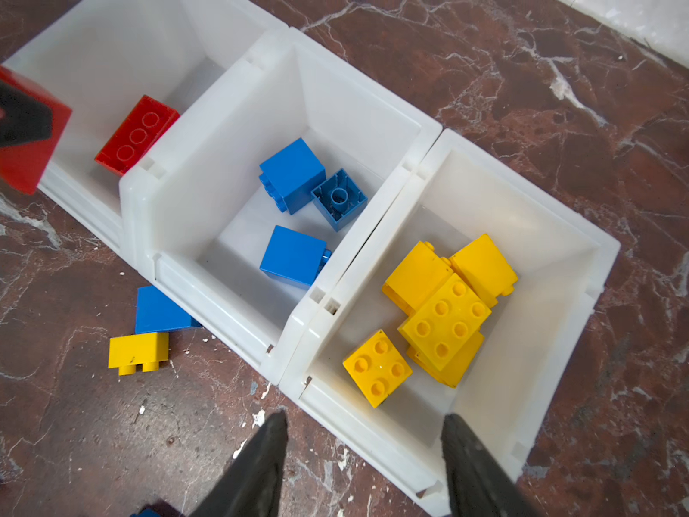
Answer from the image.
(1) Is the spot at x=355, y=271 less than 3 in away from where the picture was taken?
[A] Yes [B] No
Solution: [B] No
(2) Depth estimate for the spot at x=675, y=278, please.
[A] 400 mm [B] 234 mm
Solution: [B] 234 mm
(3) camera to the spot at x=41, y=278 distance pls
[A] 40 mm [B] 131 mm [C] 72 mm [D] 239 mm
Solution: [D] 239 mm
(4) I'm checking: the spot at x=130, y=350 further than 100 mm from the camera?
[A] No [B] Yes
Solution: [B] Yes
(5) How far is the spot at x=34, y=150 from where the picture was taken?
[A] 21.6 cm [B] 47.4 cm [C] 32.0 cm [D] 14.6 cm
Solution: [D] 14.6 cm
